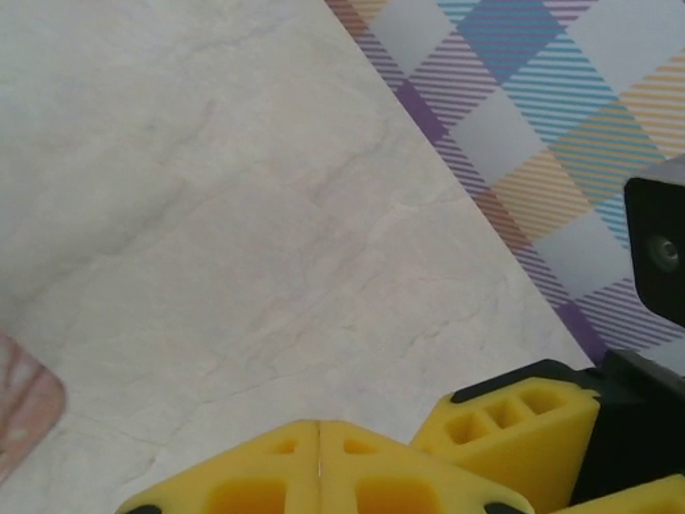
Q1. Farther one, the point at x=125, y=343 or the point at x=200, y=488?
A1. point at x=125, y=343

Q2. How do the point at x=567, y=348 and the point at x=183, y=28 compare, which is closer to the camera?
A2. point at x=183, y=28

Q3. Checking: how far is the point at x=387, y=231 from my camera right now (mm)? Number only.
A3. 506

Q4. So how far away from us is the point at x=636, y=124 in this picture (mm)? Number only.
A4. 539

